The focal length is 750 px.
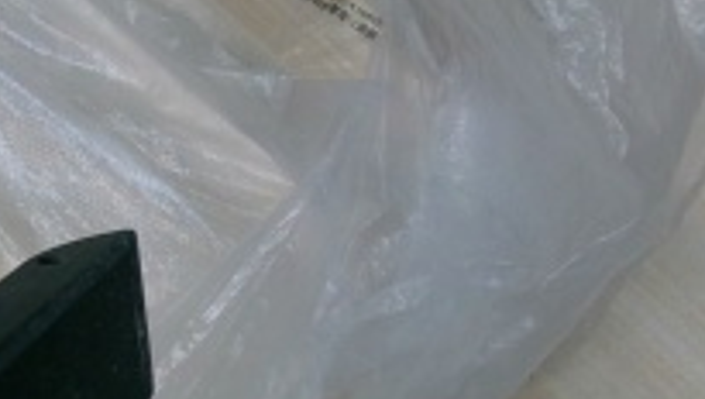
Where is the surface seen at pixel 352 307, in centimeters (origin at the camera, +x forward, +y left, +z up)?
(20.2, -0.1, -2.9)

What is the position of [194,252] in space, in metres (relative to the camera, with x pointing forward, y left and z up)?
(0.212, 0.043, -0.015)

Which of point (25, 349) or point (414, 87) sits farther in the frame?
point (414, 87)

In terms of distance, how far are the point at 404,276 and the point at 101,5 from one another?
0.130m

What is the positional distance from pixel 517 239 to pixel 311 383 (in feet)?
0.220

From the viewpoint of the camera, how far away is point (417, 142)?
215 mm

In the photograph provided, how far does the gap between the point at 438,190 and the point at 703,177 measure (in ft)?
0.237

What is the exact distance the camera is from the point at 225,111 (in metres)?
0.225

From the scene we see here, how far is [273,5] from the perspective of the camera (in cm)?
23.8

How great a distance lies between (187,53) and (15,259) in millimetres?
77

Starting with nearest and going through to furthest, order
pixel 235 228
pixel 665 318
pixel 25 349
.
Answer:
pixel 25 349
pixel 665 318
pixel 235 228

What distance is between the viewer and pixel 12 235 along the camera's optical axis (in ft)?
0.721

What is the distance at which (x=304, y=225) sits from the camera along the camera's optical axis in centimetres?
21.0

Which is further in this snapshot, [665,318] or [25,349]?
[665,318]

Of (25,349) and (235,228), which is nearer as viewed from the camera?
(25,349)

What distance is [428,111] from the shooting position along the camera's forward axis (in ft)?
0.713

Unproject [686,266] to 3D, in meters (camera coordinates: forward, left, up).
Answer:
(0.196, -0.091, -0.018)

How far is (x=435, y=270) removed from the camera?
0.202 m

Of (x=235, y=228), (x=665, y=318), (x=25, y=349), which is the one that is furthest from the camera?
(x=235, y=228)

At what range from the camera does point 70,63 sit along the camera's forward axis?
237 millimetres

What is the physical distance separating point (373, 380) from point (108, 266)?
0.120m

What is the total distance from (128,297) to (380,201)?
12.7 centimetres

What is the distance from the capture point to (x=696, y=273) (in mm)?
195
